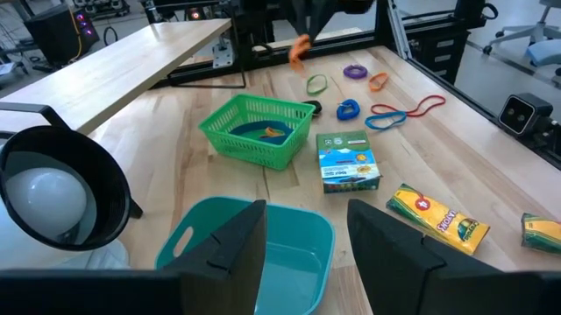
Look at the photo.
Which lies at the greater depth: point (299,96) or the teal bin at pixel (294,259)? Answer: point (299,96)
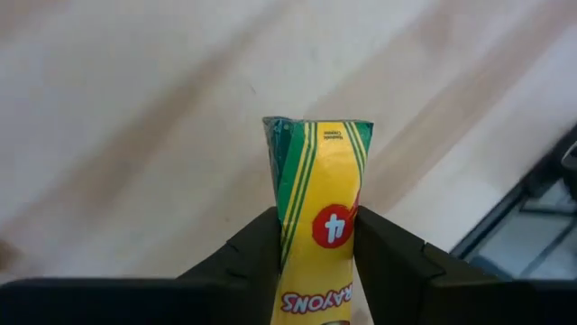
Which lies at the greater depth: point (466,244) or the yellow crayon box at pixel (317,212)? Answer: point (466,244)
